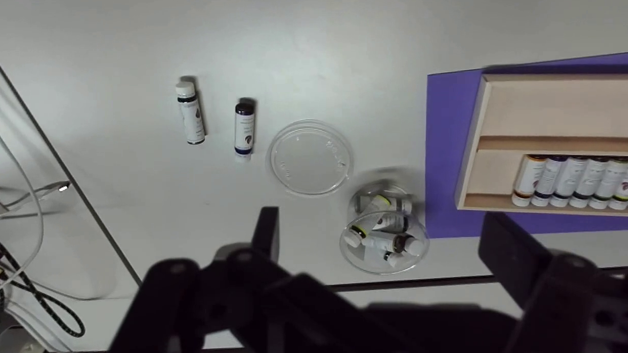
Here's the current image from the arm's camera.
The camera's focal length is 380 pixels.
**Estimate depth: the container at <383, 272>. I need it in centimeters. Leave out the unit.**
52.8

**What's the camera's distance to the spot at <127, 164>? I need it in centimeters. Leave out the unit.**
54.4

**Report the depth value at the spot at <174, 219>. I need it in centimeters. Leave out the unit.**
59.9

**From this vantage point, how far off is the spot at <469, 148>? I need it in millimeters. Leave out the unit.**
466

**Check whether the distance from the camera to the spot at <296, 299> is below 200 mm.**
yes

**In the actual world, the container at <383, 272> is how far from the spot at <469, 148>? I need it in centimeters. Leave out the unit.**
20.4

